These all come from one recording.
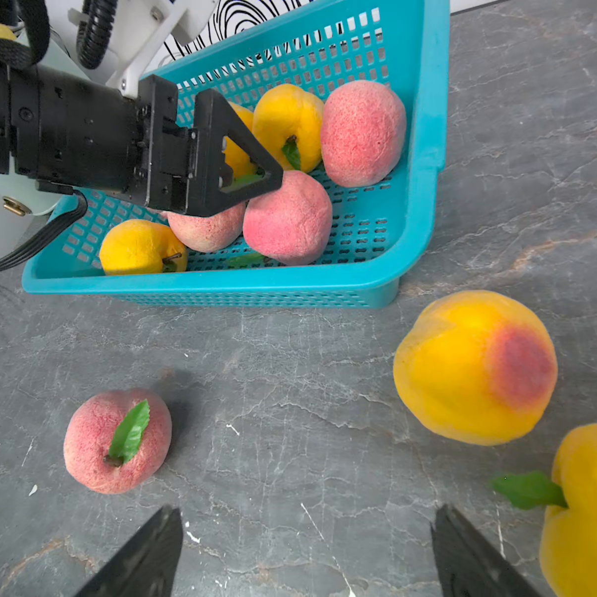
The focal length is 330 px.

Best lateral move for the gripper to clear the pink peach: right.
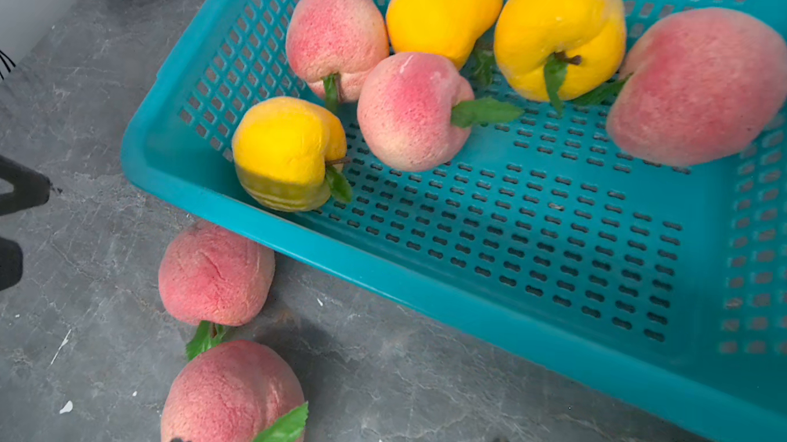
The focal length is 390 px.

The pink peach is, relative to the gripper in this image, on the right.
